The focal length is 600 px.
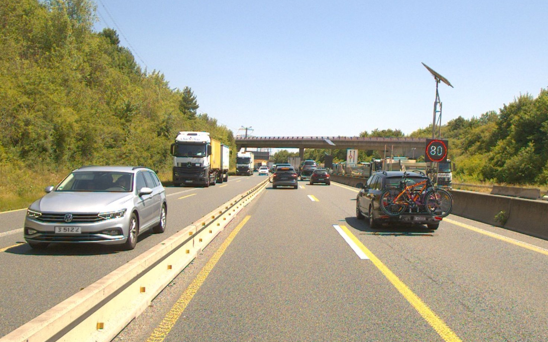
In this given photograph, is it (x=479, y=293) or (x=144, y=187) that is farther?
(x=144, y=187)

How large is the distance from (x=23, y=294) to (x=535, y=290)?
626 centimetres

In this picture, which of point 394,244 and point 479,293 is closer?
point 479,293

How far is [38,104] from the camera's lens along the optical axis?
32572mm

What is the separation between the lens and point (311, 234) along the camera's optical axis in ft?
45.2

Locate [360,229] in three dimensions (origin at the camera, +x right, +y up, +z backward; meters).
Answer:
(2.17, -1.40, -15.08)

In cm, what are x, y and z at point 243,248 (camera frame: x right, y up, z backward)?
(-57, -138, -1121)

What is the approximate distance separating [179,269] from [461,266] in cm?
439

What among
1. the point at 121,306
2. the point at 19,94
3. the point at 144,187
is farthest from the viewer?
the point at 19,94

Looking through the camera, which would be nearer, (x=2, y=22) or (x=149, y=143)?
(x=2, y=22)

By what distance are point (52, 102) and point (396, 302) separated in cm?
2869

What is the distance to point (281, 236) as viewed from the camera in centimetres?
1332

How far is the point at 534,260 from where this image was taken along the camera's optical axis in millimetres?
9917

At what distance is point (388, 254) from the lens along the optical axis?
34.8 feet

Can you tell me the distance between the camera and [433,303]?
6.91m

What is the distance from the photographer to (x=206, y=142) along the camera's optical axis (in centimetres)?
4482

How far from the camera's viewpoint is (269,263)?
9489mm

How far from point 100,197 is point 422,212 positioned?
278 inches

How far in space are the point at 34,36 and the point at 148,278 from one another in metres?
41.7

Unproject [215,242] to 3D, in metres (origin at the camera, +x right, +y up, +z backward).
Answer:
(-1.16, -1.37, -12.07)

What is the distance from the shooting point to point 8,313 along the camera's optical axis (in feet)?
20.6

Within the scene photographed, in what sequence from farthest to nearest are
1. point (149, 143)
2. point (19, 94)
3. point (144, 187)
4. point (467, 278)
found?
point (149, 143)
point (19, 94)
point (144, 187)
point (467, 278)

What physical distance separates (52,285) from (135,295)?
2.09 m
